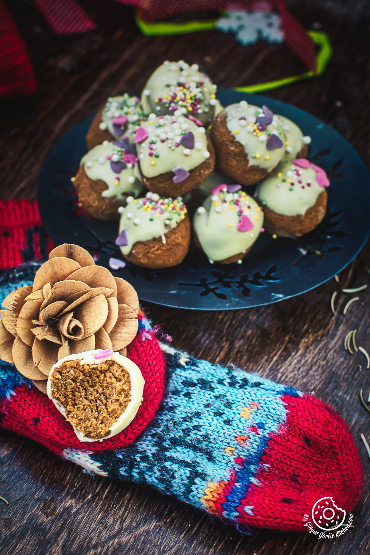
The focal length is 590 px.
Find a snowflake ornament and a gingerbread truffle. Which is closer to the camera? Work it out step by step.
Snowflake ornament: pixel (252, 26), depth ≈ 45.4 cm
Gingerbread truffle: pixel (96, 392), depth ≈ 24.9 cm
Compare the depths: 24.9 < 45.4
Closer: gingerbread truffle
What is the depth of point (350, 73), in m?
0.432
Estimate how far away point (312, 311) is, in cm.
32.6
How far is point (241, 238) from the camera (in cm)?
29.6
